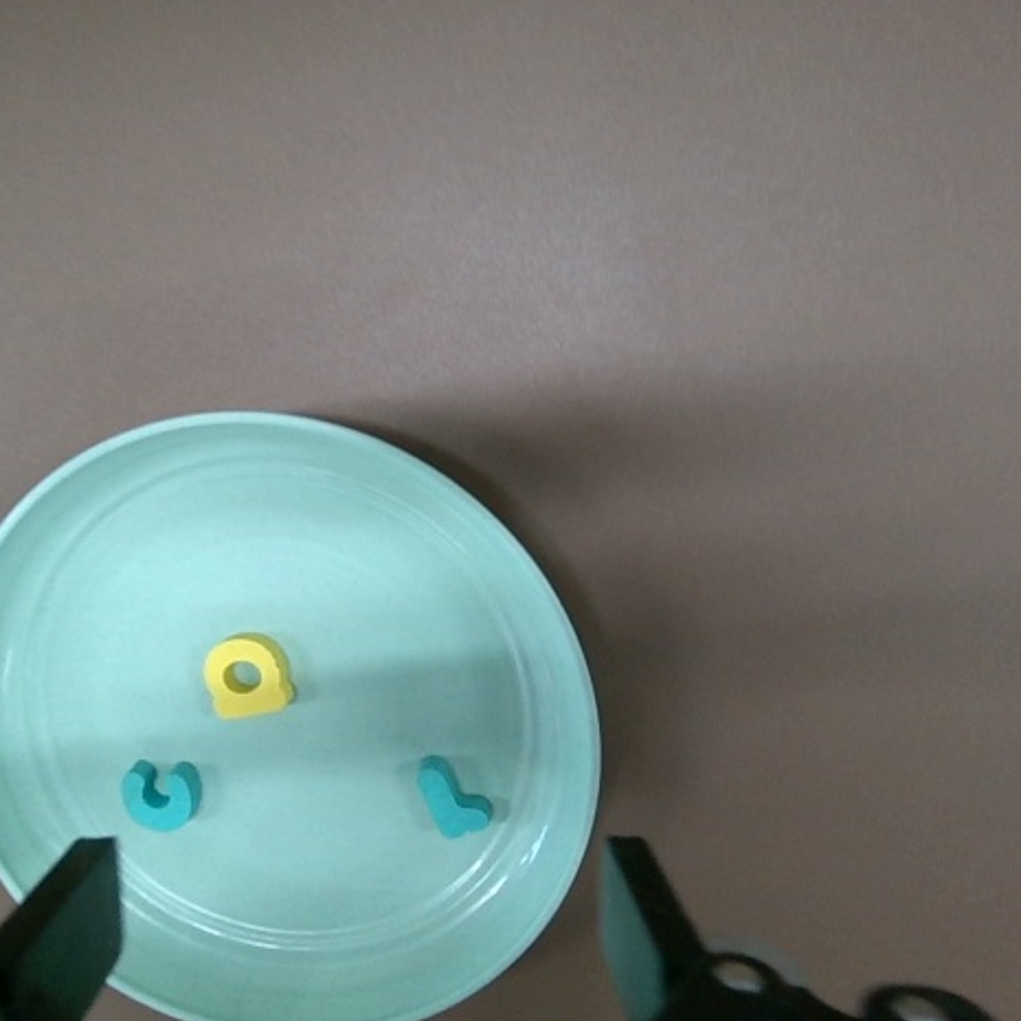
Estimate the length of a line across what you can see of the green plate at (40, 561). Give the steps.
Actual size ≈ 19.8 cm
Opposite edges: (24, 497), (522, 951)
Size in the image = √((522 - 24)² + (951 - 497)²) = 674 px
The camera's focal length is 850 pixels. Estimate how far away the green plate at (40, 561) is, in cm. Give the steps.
Depth = focal length × actual size / size in the image = 850 × 19.8 / 674 = 25.0 cm
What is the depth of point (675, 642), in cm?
25.3
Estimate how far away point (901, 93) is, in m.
0.218
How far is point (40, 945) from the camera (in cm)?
11.9
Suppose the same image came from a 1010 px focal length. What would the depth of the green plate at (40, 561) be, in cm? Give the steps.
Depth = focal length × actual size / size in the image = 1010 × 19.8 / 674 = 29.7 cm
